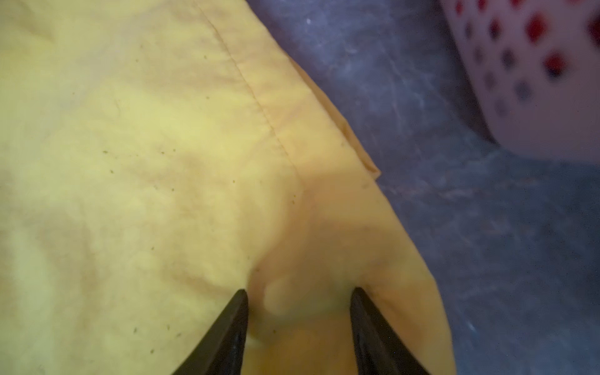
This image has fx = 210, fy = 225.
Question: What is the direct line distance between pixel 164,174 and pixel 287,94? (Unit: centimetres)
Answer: 6.9 centimetres

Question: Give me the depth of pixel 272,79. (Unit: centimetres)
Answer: 9.9 centimetres

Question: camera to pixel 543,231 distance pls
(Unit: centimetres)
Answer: 8.9 centimetres

